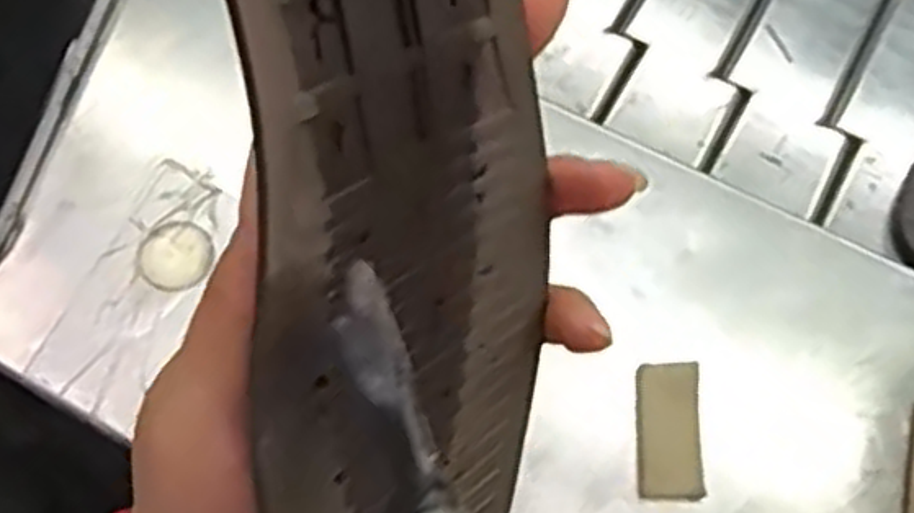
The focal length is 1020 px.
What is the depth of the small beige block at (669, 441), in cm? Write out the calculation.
Endpoints: (669, 363), (672, 502)
Real span ≈ 6.1 cm
Span in pixels = sqrt((672 - 669)^2 + (502 - 363)^2) = 139 px
Depth = focal length * real span / span in pixels = 1020 * 6.1 / 139 = 44.8 cm
